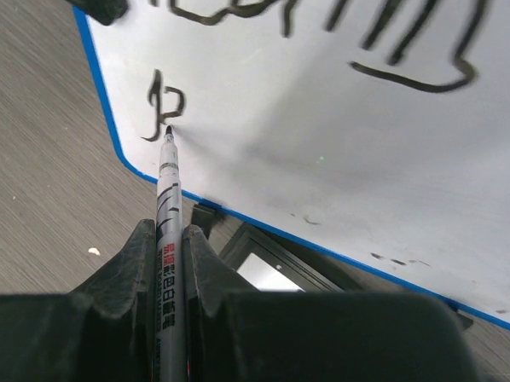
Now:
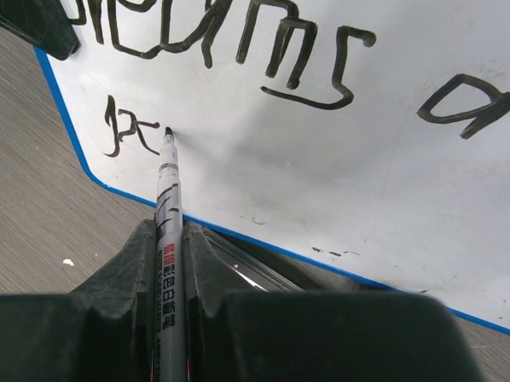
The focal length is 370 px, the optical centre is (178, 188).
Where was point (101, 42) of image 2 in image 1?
[154, 4]
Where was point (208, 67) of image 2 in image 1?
[285, 36]
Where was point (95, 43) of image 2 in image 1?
[148, 5]
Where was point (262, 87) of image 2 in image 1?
[351, 62]
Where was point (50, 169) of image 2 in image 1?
[79, 151]
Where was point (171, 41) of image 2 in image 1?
[243, 2]
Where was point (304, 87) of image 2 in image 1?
[408, 62]
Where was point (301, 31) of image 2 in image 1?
out of view
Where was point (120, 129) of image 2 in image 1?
[164, 109]
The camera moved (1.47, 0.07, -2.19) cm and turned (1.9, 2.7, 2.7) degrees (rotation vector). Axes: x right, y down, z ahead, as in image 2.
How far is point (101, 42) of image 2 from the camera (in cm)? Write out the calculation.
Same point in image 1: (154, 4)
Lens distortion: small
With the camera's turn undone = (154, 4) rotated by (-1.9, -2.7, -2.7) degrees = (129, 20)
Disparity in x = 129 - 101 = 28 px
Pixels from centre = 129 - 178 = -49 px
Depth = (focal length × move right - pixels from centre × move ahead) / disparity = (370 × 1.47 - (-49) × (-2.19)) / 28 = (543.9 - 107.31) / 28 = 436.59 / 28 = 15.6 cm
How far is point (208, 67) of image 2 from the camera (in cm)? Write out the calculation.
Same point in image 1: (285, 36)
Lens distortion: small
With the camera's turn undone = (285, 36) rotated by (-1.9, -2.7, -2.7) degrees = (258, 48)
Disparity in x = 258 - 208 = 50 px
Pixels from centre = 258 - 178 = 80 px
Depth = (focal length × move right - pixels from centre × move ahead) / disparity = (370 × 1.47 - 80 × (-2.19)) / 50 = (543.9 - (-175.2)) / 50 = 719.1 / 50 = 14.4 cm
